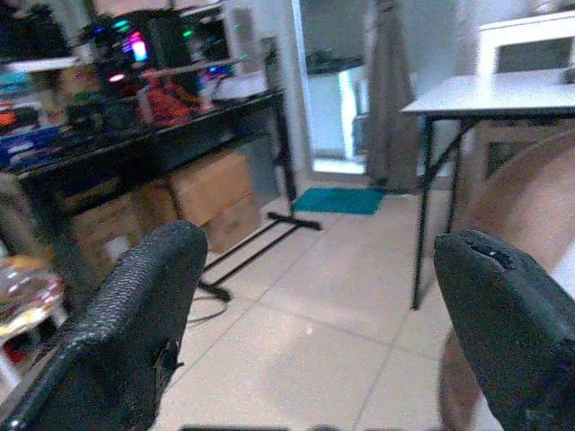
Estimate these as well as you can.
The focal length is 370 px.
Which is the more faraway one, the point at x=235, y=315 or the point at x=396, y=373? point at x=235, y=315
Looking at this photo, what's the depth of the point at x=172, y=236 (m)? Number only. 0.087
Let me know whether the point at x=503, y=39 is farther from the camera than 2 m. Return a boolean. false
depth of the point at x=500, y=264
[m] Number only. 0.076
